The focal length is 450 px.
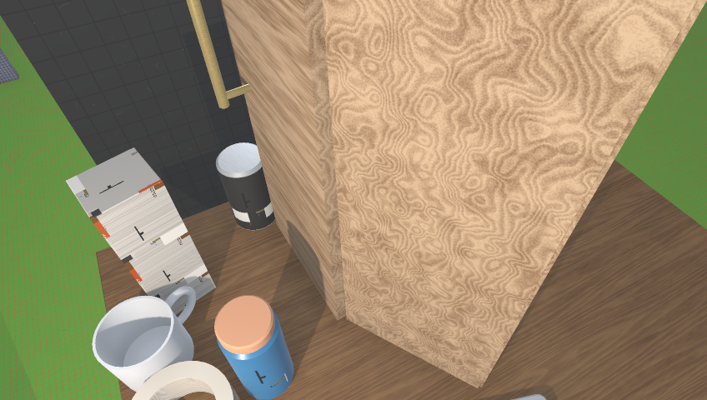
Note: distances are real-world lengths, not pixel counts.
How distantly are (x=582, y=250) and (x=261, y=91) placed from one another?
49.3 cm

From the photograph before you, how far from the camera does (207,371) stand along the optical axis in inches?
19.18

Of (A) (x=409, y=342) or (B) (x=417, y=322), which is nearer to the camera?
(B) (x=417, y=322)

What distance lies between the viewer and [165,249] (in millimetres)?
504

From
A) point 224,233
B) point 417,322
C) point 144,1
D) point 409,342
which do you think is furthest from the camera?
point 144,1

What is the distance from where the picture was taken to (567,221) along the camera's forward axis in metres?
0.280

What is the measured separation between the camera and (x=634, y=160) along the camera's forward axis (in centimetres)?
162.3

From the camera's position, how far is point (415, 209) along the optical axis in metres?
0.350

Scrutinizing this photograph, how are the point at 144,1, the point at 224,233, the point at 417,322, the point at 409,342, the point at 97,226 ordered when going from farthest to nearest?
the point at 144,1 > the point at 224,233 > the point at 409,342 > the point at 417,322 > the point at 97,226

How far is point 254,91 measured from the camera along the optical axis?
44.8 centimetres

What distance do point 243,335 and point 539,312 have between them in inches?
14.84

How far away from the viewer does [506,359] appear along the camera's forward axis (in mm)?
536

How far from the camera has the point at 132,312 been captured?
529 millimetres

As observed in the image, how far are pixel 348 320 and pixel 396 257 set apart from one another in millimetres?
195

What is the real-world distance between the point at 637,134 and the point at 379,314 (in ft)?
5.382

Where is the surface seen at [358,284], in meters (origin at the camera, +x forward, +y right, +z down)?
(0.489, 0.006, 0.092)

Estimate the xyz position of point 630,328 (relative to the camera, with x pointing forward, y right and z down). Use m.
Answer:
(0.558, 0.345, 0.160)

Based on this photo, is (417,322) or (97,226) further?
(417,322)

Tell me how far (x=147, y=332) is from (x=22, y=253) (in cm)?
115.8

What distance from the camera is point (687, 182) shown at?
5.084 ft

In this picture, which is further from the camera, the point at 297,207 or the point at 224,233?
the point at 224,233

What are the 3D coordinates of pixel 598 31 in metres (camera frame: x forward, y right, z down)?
(0.198, 0.108, -0.075)

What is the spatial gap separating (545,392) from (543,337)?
67 mm
